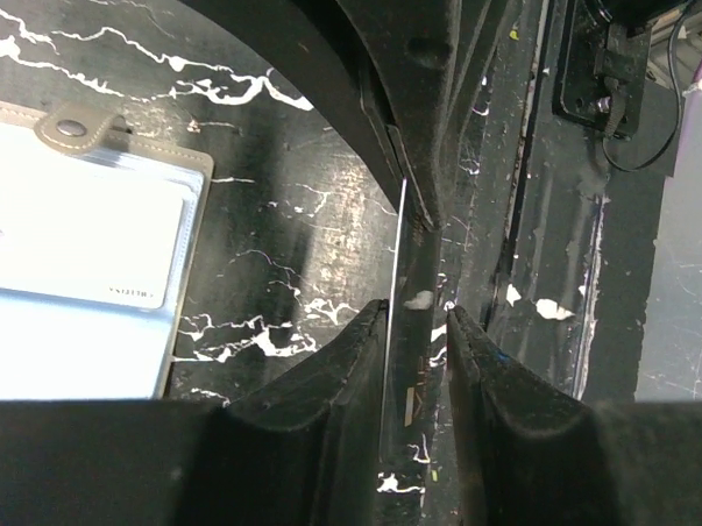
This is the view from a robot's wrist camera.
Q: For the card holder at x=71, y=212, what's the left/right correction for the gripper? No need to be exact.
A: left: 15 centimetres
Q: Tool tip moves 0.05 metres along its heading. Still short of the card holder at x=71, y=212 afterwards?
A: yes
